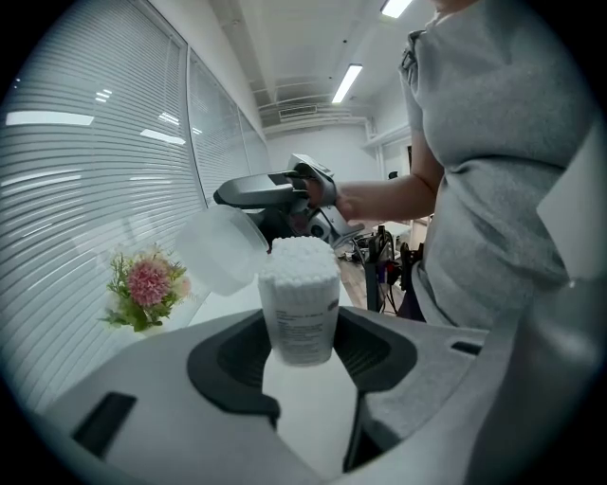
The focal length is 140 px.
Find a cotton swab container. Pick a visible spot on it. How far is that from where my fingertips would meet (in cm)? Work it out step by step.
Where the fingertips would meet: pixel (313, 306), depth ≈ 11.0 cm
Cotton swab container: pixel (300, 275), depth ≈ 7.7 cm
Forward = object depth - fingertip depth = 7.7 - 11.0 = -3.3 cm
Right of the fingertips ≈ -1.0 cm
Down from the fingertips ≈ -3.4 cm
Distance = √(forward² + right² + down²) = √((-3.3)² + (-1.0)² + (-3.4)²) = 4.8 cm
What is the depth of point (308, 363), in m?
0.090
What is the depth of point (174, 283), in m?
0.179
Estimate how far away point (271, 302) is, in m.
0.079
